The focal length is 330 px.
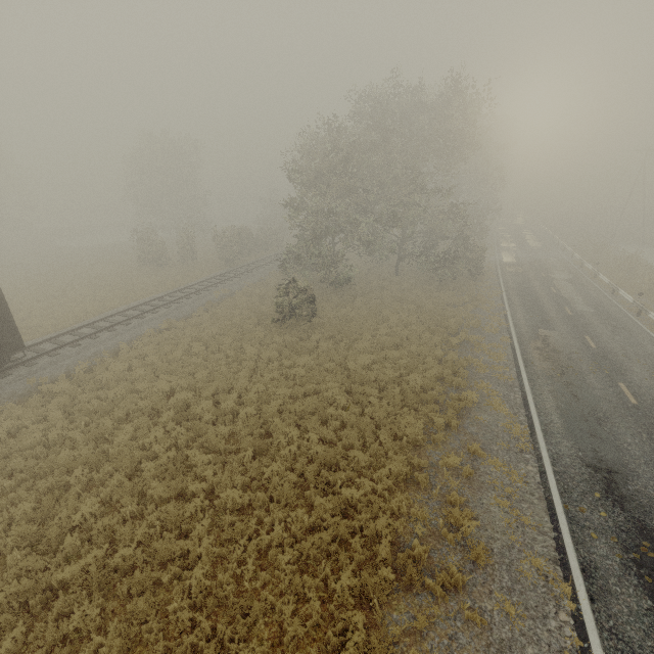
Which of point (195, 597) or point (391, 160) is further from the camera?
point (391, 160)

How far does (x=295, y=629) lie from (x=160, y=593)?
3162 millimetres

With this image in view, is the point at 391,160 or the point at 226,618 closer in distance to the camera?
the point at 226,618

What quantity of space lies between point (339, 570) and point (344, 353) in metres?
10.3

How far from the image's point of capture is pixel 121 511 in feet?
29.1

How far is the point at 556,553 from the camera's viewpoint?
7.79m

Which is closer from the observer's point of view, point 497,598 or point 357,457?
point 497,598

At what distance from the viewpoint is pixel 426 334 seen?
60.6ft

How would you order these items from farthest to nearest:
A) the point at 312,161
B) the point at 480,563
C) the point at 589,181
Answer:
1. the point at 589,181
2. the point at 312,161
3. the point at 480,563

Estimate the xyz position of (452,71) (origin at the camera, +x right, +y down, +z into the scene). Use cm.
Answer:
(840, -1719, 2195)

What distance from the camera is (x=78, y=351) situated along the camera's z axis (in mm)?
16719

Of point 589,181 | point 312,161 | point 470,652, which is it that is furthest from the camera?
point 589,181

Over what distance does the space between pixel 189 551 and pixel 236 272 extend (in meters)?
26.3

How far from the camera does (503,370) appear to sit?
50.8 feet

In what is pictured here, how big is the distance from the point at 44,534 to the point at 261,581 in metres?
5.37

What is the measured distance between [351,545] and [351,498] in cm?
112

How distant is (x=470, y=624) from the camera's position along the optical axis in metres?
6.57

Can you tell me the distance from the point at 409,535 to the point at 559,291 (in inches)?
986

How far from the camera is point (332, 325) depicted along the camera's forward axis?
20.3 meters

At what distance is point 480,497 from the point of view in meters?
9.25

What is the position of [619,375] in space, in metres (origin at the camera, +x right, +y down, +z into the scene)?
(12.95, 2.15, 14.46)

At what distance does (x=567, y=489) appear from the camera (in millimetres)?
9227
